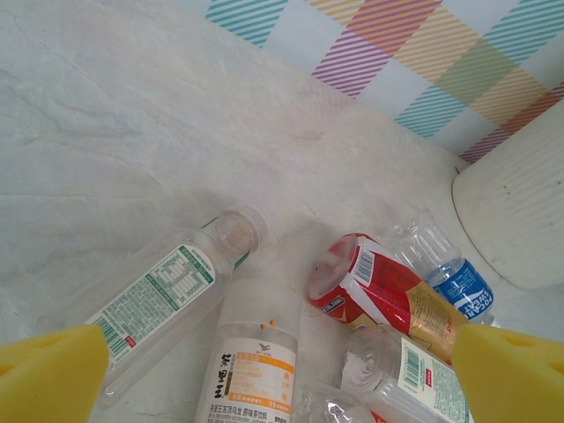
> Would the blue-labelled bottle at (453, 278) survive a crop that discards everything to the right of the gripper?
no
> If the screen darkens row by row starting at the top, which of the crushed red bottle at (366, 286) or the orange-labelled bottle at (256, 374) goes dark first?
the crushed red bottle
> Would nudging the crushed red bottle at (366, 286) leftward in the camera's view give it more room from the orange-labelled bottle at (256, 374)?
no
> If a cloth were dragged sideways across the view toward the left, which would be the final one it met, the orange-labelled bottle at (256, 374) or the blue-labelled bottle at (453, 278)?
the orange-labelled bottle
> If a photographer sorted just the blue-labelled bottle at (453, 278) and the orange-labelled bottle at (256, 374) into near and far layers, would the blue-labelled bottle at (453, 278) go in the background or the foreground?
the background
